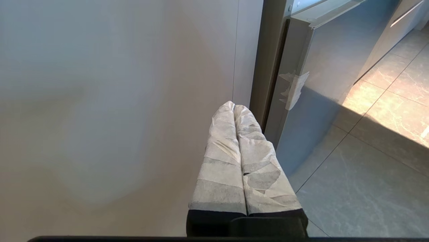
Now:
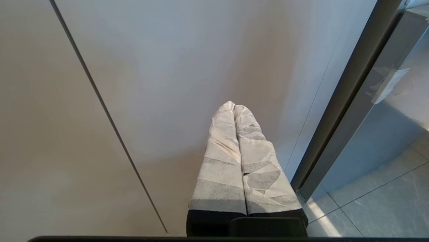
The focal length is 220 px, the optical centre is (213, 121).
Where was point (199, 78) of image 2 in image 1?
[58, 150]
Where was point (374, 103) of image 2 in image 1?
[288, 109]
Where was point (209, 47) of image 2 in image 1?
[54, 112]
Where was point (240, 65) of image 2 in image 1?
[118, 116]
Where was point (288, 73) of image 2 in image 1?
[189, 104]
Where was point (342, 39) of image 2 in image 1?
[239, 55]
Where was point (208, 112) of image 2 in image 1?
[97, 179]
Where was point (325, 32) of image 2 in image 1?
[216, 53]
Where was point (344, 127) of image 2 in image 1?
[269, 134]
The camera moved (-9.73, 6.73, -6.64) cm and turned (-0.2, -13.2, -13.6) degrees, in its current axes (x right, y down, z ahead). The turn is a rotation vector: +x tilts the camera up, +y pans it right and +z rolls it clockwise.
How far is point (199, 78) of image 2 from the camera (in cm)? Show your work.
Match in image 1: (58, 150)
Lens distortion: small
Corrected for the turn = (58, 150) rotated by (0.2, 13.2, 13.6) degrees = (122, 119)
Shift in x = 122 - 199 = -77 px
Pixels from centre = 122 - 213 = -91 px
Depth = (focal length * move right - pixels from centre * move ahead) / shift = (220 * (-9.73) - (-91) * (-6.64)) / (-77) = (-2140.6 - 604.24) / (-77) = -2744.84 / (-77) = 35.6 cm
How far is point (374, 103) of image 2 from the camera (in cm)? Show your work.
Match in image 1: (288, 109)
Lens distortion: small
Corrected for the turn = (288, 109) rotated by (0.2, 13.2, 13.6) degrees = (351, 133)
Shift in y = 133 - 103 = 30 px
Pixels from centre = 133 - 121 = 12 px
Depth = (focal length * move down - pixels from centre * move ahead) / shift = (220 * 6.73 - 12 * (-6.64)) / 30 = (1480.6 - (-79.68)) / 30 = 1560.28 / 30 = 52.0 cm
